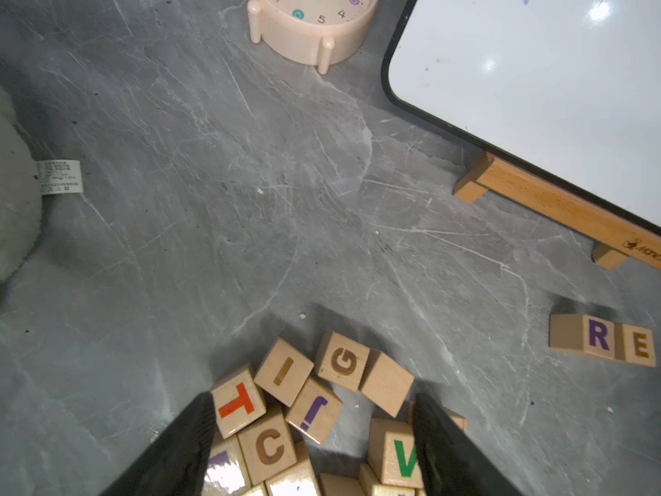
For this image, is the camera closer to pixel [44, 101] or not, when compared with pixel [15, 465]? (yes/no)
no
am i right that pixel [475, 30] is further from camera than pixel [31, 52]
(yes/no)
no
What's farther from the viewpoint: pixel [396, 438] or pixel [610, 380]?
pixel [610, 380]
What's the depth to pixel [170, 377] in inches? Roughly is fine. Just the number.
8
